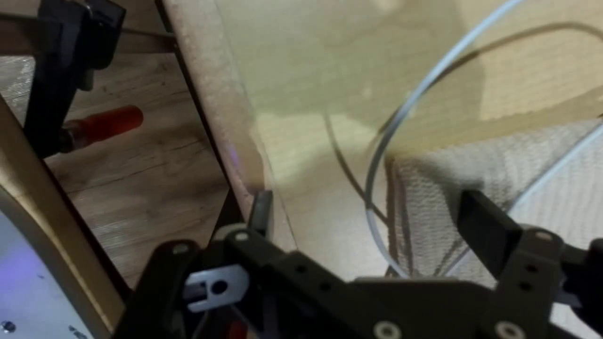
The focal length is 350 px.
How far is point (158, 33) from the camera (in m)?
0.306
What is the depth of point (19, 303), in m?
0.160
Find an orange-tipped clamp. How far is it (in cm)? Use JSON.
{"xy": [91, 130], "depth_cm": 25.9}
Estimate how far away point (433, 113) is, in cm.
16.6
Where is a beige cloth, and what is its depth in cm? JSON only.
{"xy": [495, 166], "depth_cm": 16.5}
